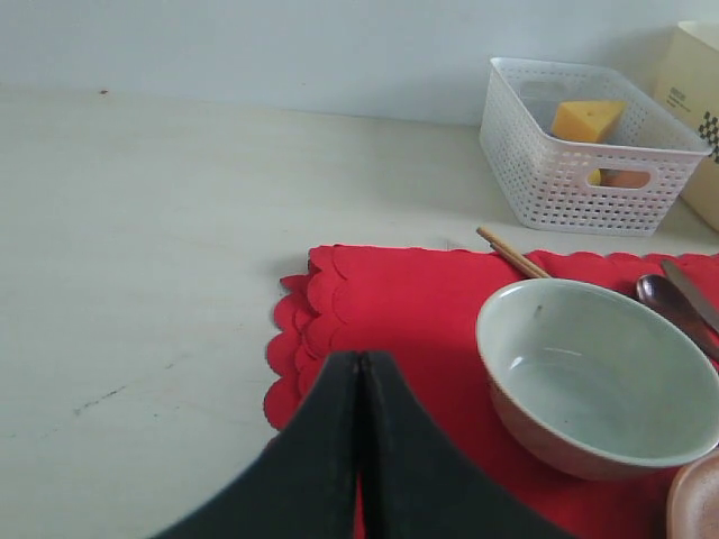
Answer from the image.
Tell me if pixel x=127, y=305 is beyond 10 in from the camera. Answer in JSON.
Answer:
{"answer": true}
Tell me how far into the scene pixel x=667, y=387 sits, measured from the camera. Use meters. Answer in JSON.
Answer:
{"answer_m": 0.31}
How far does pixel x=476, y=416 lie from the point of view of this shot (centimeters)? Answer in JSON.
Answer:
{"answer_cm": 32}
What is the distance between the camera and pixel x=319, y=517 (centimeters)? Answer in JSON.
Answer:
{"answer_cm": 6}
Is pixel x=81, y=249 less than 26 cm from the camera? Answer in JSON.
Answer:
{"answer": false}
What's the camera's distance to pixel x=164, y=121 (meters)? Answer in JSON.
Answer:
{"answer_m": 0.60}
